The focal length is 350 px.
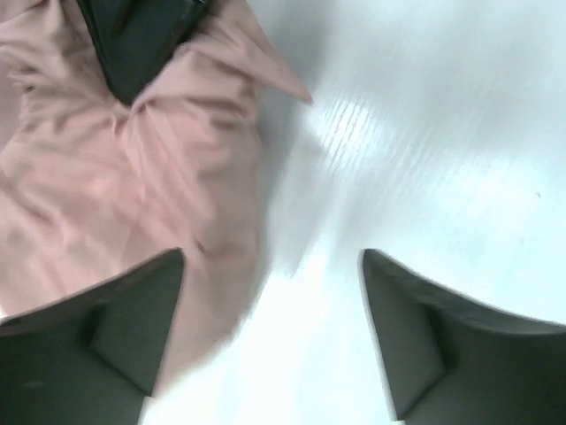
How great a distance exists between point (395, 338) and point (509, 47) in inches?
8.58

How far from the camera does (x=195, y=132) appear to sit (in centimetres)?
16.6

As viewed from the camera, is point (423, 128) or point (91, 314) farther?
point (423, 128)

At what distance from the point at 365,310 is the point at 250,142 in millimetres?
141

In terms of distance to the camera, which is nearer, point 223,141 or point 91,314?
point 91,314

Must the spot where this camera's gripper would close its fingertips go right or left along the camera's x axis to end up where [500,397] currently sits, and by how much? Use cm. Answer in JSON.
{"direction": "right", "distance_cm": 4.3}

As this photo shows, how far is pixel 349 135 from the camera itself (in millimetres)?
242

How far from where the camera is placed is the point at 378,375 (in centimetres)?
24.1

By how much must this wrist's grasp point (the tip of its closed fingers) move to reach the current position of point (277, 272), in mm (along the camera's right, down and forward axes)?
(0, 24, 104)

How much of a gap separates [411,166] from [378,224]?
0.150 ft

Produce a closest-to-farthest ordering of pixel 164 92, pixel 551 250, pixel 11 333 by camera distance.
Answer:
pixel 11 333 → pixel 164 92 → pixel 551 250

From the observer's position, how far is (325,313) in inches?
9.73

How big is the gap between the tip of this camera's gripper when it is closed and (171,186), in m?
0.07

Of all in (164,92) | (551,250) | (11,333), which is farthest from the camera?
(551,250)

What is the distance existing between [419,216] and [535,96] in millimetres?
105

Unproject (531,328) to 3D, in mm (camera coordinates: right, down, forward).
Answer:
(46, 21, 64)

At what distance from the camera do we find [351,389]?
245 millimetres

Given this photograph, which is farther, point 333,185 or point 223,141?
point 333,185

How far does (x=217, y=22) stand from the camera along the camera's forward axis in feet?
0.50

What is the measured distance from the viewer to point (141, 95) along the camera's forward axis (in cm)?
17.2

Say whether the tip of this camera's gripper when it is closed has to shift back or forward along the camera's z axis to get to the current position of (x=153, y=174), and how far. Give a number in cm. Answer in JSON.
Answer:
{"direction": "forward", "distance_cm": 2.7}

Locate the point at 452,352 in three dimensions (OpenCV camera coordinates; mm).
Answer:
(35, 28, 71)

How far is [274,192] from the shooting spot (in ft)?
0.83

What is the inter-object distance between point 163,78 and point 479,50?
201mm

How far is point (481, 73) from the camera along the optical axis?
0.741ft

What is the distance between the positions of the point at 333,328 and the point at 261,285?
2.39 inches

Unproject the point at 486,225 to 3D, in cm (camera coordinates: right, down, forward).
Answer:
(13.3, 0.5, 22.7)
